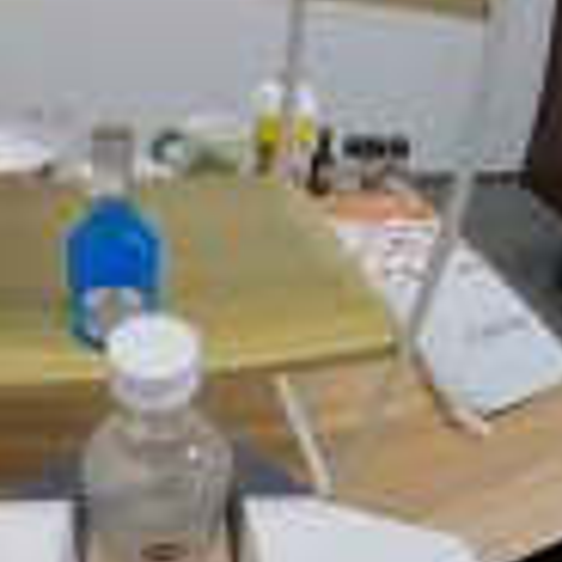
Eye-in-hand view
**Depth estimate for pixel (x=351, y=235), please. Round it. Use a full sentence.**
Seen from the camera, pixel (x=351, y=235) lies at a depth of 67 cm.

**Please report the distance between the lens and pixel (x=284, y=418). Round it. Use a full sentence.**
From the lens, pixel (x=284, y=418) is about 42 cm away.

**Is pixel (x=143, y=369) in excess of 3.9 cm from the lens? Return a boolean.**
true

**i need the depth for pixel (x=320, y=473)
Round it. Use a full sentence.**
The distance from the camera to pixel (x=320, y=473) is 38 cm.

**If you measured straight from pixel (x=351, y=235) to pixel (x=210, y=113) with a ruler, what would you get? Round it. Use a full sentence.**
The 3D distance between pixel (x=351, y=235) and pixel (x=210, y=113) comes to 156 cm.

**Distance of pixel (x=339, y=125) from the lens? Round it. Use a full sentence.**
The distance from the camera to pixel (x=339, y=125) is 230 cm.

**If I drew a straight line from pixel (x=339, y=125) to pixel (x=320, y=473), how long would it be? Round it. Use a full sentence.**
The actual distance between pixel (x=339, y=125) and pixel (x=320, y=473) is close to 210 cm.

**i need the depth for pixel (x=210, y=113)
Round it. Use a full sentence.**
The depth at pixel (x=210, y=113) is 206 cm.

